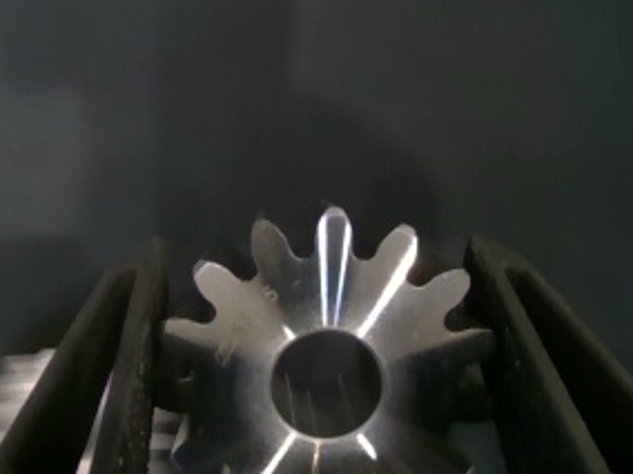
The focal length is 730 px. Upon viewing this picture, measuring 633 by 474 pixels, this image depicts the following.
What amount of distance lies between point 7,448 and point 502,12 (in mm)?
141

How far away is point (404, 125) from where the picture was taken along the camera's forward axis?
173mm

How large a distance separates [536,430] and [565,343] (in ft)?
0.043

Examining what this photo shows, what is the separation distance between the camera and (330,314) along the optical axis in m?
0.102

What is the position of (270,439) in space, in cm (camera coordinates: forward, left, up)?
(10.2, 0.7, -2.9)

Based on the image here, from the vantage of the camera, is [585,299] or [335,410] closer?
[335,410]

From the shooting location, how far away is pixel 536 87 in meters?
0.176

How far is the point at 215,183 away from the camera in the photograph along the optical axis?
0.551ft

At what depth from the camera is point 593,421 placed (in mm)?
90

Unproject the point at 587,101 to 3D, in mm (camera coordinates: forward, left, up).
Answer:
(179, -63, 31)

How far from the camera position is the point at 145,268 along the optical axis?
0.103 meters

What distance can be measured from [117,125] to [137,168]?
10 mm

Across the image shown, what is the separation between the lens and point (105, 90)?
157 mm

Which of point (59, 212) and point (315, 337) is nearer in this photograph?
point (315, 337)

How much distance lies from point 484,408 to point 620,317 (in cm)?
11.1

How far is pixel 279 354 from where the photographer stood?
0.333 feet

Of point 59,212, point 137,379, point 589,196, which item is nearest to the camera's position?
point 137,379
